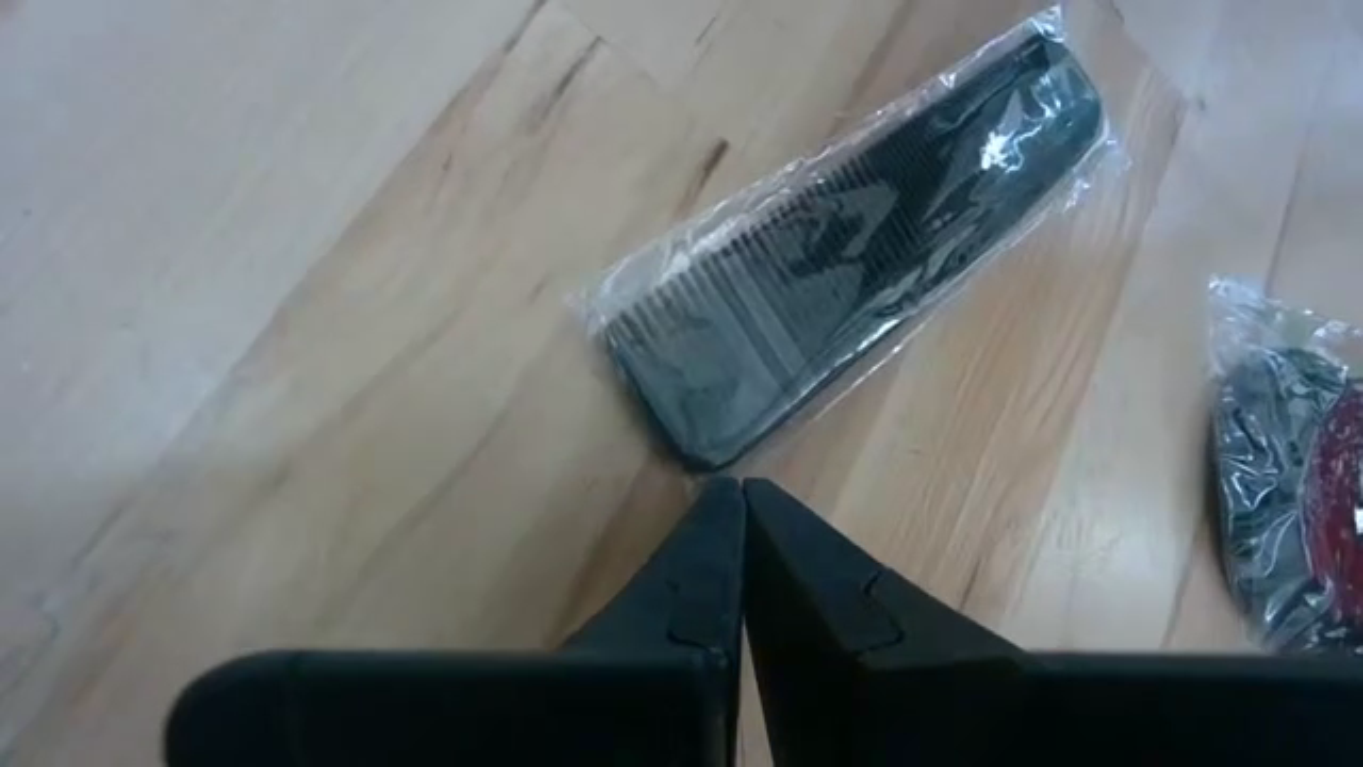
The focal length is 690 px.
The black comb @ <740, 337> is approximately 3.0 centimeters in width.
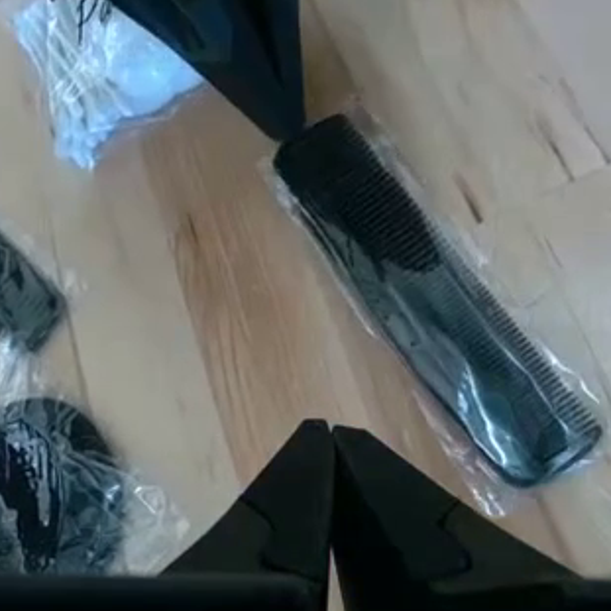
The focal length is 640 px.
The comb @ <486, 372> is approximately 3.1 centimeters in width.
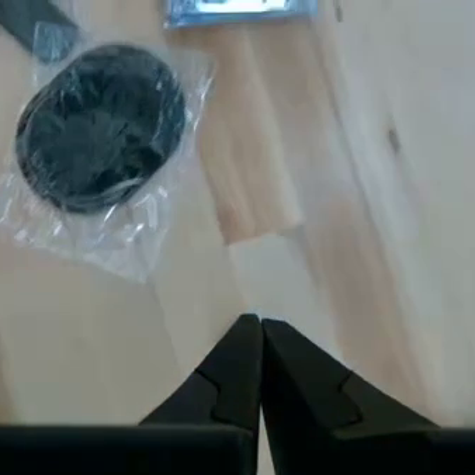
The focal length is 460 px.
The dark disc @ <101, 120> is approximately 10.0 centimeters in width.
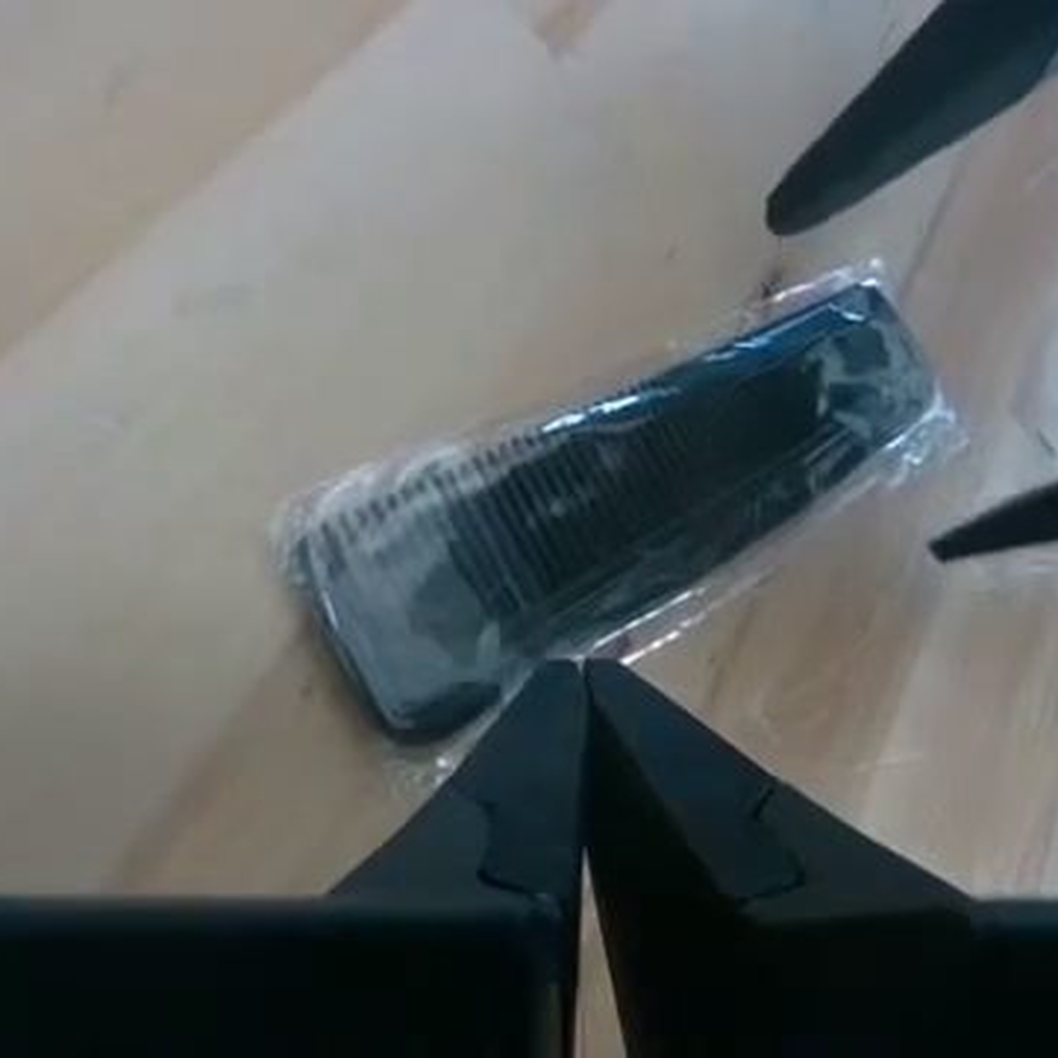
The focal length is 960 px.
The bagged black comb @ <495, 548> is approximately 3.2 centimeters in width.
